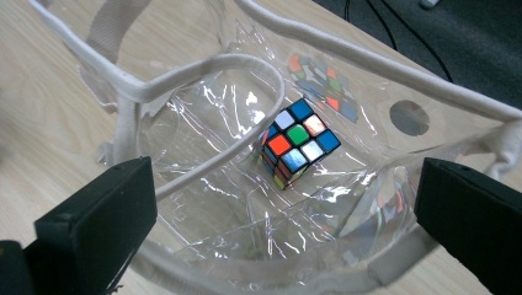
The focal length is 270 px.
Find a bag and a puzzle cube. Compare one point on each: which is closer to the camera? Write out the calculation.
Bag: at (198, 70), depth ≈ 14.6 cm
Puzzle cube: at (299, 140), depth ≈ 23.3 cm
Depths: 14.6 < 23.3
Answer: bag
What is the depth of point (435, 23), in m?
1.243
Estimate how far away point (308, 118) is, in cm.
24.2
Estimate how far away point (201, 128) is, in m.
0.292
